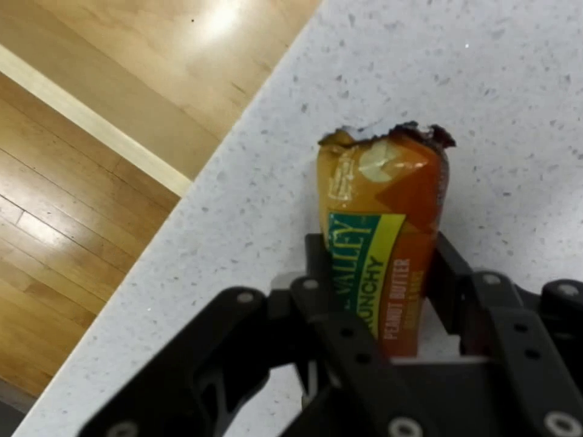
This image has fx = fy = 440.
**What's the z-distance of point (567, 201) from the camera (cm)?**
17.5 cm

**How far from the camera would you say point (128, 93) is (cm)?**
28.6 cm

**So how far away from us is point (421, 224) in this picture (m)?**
0.141 m

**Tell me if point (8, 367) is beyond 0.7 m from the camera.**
yes

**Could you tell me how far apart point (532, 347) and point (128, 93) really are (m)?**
0.272 m

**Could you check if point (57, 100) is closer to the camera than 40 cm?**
yes

